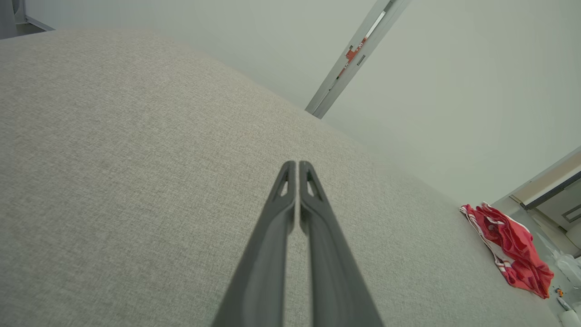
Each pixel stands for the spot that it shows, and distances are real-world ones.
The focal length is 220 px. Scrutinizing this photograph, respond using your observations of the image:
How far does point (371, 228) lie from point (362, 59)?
59.6 centimetres

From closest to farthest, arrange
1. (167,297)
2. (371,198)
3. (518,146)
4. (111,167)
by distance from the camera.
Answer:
(167,297) < (111,167) < (371,198) < (518,146)

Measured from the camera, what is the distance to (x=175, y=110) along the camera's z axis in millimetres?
268

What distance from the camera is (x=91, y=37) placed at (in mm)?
306

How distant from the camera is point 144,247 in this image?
160 mm

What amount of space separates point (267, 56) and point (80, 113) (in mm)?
610

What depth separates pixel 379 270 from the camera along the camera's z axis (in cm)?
25.2

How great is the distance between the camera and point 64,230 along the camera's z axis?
14.3cm

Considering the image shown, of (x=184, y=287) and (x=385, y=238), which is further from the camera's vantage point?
(x=385, y=238)

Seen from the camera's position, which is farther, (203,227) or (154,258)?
(203,227)

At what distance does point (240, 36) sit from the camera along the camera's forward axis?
2.287ft

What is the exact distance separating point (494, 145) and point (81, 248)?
1188 mm

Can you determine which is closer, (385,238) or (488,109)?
(385,238)

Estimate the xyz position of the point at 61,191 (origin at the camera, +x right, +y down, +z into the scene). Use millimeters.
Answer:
(-169, 27, 156)

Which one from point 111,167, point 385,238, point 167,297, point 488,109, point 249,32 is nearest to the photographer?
point 167,297

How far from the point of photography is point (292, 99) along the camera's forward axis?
0.804m

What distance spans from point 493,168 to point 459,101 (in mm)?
395

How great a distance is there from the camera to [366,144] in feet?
2.915

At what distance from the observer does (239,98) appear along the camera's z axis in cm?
36.6

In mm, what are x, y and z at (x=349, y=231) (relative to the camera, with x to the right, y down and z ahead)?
(73, 93, 269)

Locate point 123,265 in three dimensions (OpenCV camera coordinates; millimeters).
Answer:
(-116, 77, 148)

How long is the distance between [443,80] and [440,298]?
0.706 meters

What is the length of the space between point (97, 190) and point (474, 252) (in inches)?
22.82
